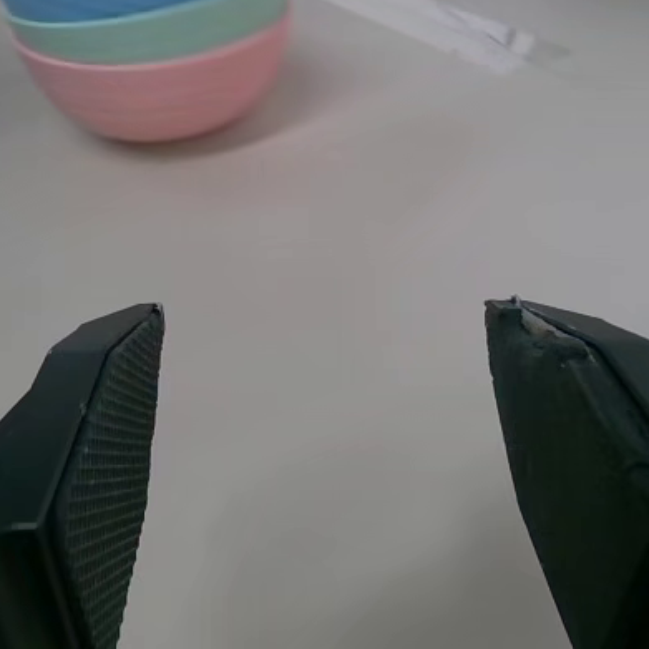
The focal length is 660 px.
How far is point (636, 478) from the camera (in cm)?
6.1
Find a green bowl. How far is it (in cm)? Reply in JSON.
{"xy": [183, 30], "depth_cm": 25.8}
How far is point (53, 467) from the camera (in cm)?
6.0
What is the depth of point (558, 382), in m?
0.075
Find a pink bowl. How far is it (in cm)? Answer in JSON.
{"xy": [171, 100], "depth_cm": 27.8}
